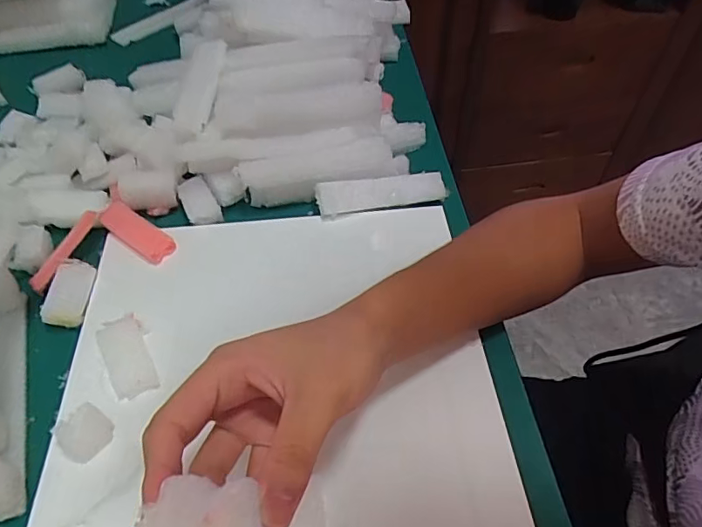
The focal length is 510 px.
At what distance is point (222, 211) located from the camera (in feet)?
1.50

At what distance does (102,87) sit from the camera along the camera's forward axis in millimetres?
487

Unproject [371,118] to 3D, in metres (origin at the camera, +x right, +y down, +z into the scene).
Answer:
(0.019, -0.137, 0.478)

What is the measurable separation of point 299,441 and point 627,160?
4.067 ft

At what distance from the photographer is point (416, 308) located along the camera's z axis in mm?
312

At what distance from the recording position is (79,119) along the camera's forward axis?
1.714 ft

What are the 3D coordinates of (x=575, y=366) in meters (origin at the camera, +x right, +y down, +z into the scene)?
(0.507, 0.234, 1.145)

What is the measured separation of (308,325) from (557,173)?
3.655 ft

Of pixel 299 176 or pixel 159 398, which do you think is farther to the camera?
pixel 299 176

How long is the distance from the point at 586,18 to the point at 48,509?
3.511 ft

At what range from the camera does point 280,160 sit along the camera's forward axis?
17.38 inches

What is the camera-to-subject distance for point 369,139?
1.524ft

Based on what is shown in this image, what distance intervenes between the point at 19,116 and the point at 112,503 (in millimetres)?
431

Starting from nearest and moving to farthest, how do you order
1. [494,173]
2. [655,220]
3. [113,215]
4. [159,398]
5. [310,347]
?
1. [310,347]
2. [655,220]
3. [159,398]
4. [113,215]
5. [494,173]

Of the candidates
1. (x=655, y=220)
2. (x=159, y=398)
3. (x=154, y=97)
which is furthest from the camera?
(x=154, y=97)

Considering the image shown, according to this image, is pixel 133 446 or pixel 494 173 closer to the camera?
pixel 133 446

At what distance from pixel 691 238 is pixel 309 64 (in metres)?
0.34

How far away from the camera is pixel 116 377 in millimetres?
357

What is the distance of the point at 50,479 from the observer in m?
0.31

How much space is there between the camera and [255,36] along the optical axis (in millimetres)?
500

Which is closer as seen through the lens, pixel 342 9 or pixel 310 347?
pixel 310 347

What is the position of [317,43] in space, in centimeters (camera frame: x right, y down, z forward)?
(-3.2, -21.2, 48.7)

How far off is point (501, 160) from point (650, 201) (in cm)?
88.1
